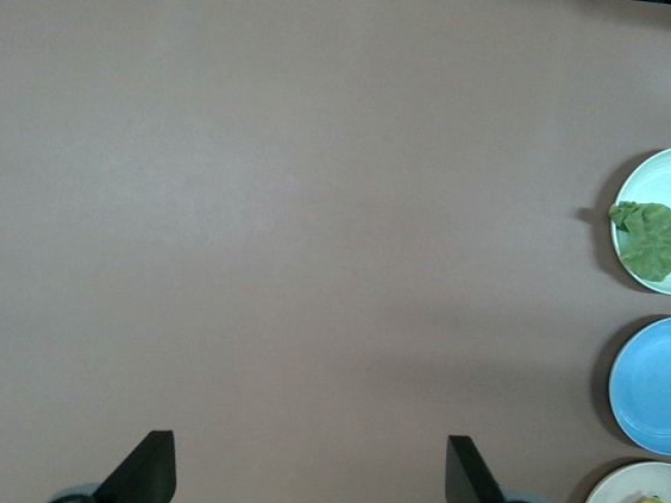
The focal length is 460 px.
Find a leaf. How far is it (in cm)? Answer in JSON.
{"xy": [658, 245], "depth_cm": 62.0}
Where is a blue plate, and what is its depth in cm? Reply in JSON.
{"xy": [663, 379], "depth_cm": 64.5}
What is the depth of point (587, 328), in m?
0.643
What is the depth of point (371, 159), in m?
0.616
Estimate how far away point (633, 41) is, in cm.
61.0
